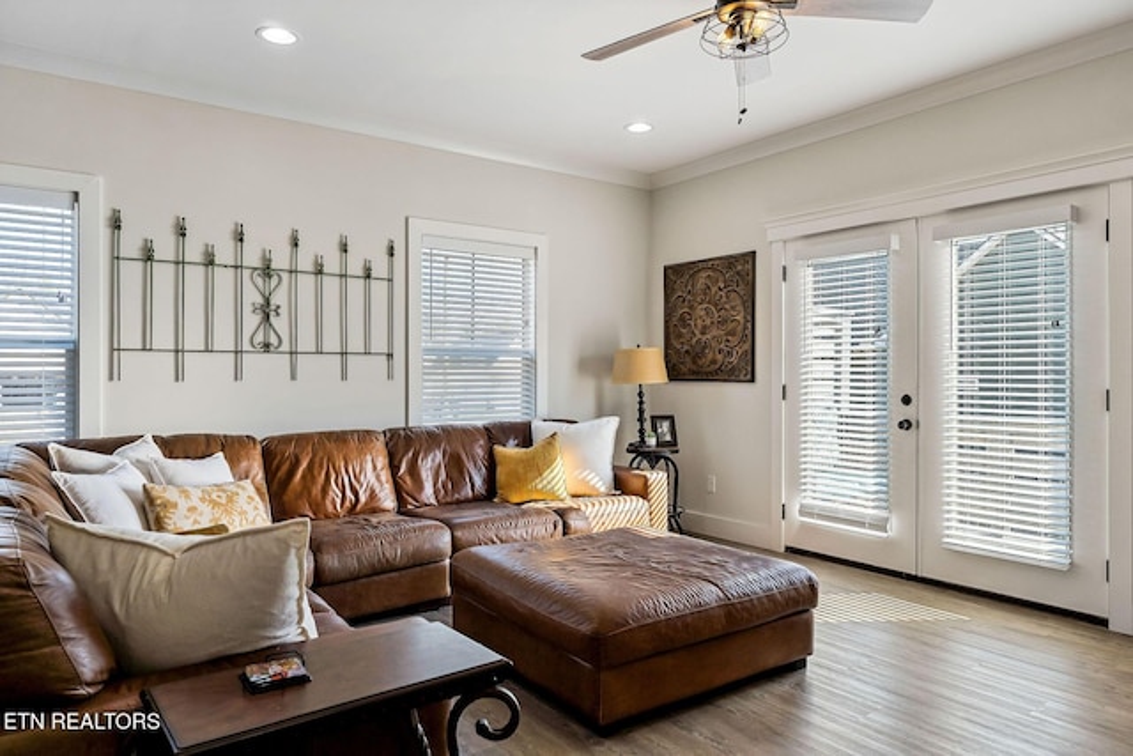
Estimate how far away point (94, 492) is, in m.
2.771
